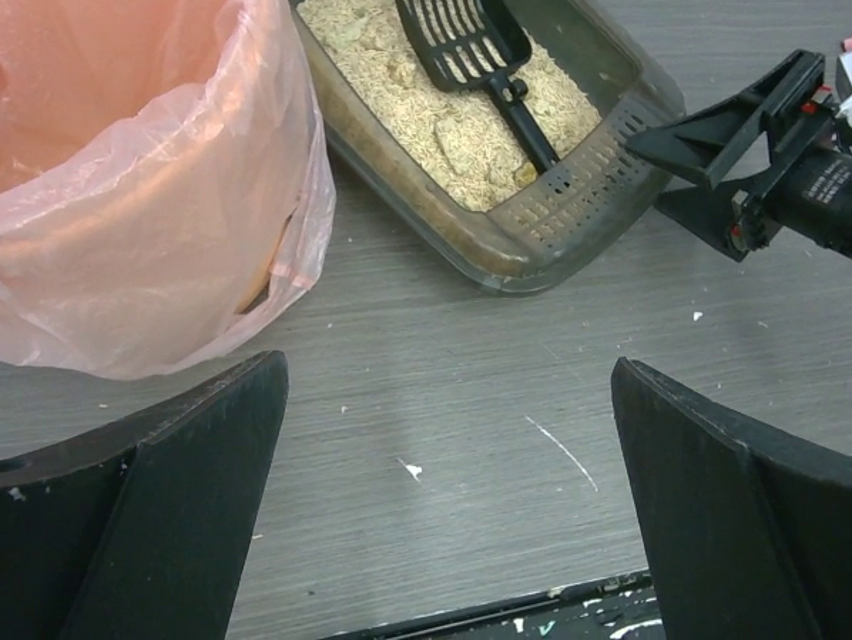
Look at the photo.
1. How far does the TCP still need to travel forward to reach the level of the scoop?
16.4 in.
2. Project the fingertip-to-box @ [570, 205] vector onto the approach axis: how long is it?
9.3 in.
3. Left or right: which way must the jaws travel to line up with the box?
Right.
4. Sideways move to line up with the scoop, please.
Right 0.3 in.
